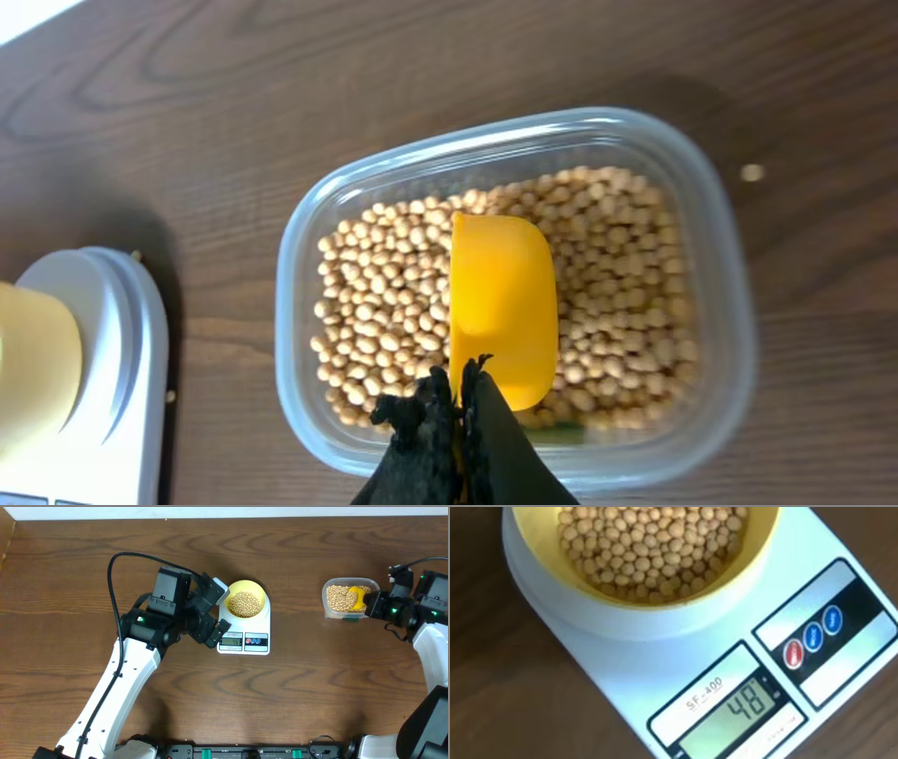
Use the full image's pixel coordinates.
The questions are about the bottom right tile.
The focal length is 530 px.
i need the depth for the scale at (632, 683)
Measure in metres. Answer in JSON.
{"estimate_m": 0.272}
distance camera point (677, 717)
Measure in metres. Answer in JSON.
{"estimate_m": 0.272}
Which one is farther, camera-wise: point (741, 508) or point (845, 508)? Answer in JSON.
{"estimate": "point (845, 508)"}
Distance of point (741, 508) relative to the scale at (632, 683)? Measure in metres. Answer in JSON.
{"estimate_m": 0.103}
Check whether the distance from the camera to point (452, 589) exceeds 0.2 m. Answer in JSON.
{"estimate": true}
